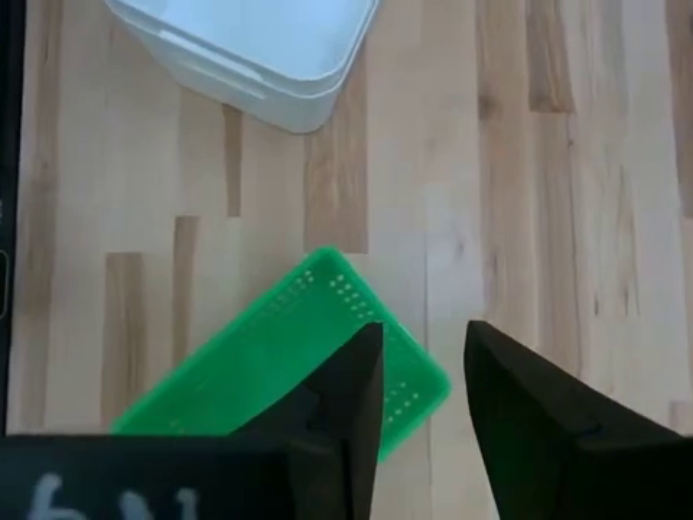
If I'm looking through this camera, how far away is the point at (x=80, y=239)?
(1) 50.1 centimetres
(2) 32.5 centimetres
2

Give me the range from the camera to the point at (x=669, y=132).
(1) 19.6 centimetres
(2) 38.4 centimetres
2

Need depth of the point at (x=194, y=314) from the camera.
(1) 16.3 centimetres
(2) 32.9 centimetres
2

From the camera, how far is the point at (x=192, y=223)?
(1) 89.3 centimetres
(2) 33.4 centimetres
(3) 54.6 centimetres
(4) 20.4 centimetres
2

distance from camera to the point at (x=329, y=296)?
(1) 33.5 centimetres
(2) 15.3 centimetres
(3) 159.6 centimetres
(4) 73.1 centimetres
1

